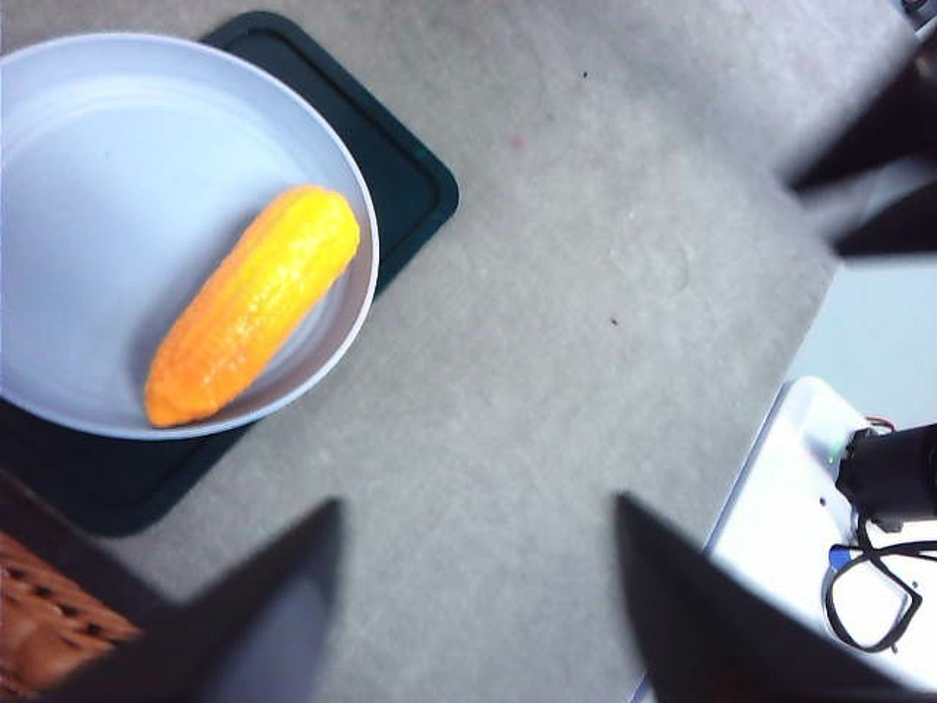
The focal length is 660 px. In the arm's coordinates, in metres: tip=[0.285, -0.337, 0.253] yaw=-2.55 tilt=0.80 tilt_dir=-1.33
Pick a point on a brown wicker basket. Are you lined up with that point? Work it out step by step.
Brown wicker basket: pixel (56, 629)
Spot straight below the gripper: (326, 578)
Error right in the image ~ -0.098 m
Error up in the image ~ -0.021 m
Image right, in the arm's axes = (cos(yaw), sin(yaw)) = (cos(-2.55), sin(-2.55)) = (-0.830, -0.558)
Image up, in the arm's axes = (-sin(yaw), cos(yaw)) = (0.558, -0.830)
Move = error right * image right + error up * image up = -0.098 * (-0.830, -0.558) + (-0.021) * (0.558, -0.830) = (0.070, 0.072) m
Target = tip + move = (0.285, -0.337) + (0.070, 0.072) = (0.355, -0.265) m
Length of the move = sqrt(0.070**2 + 0.072**2) = 0.100 m
Lined up (within 0.02 m)? 0.100 >= 0.02, so no
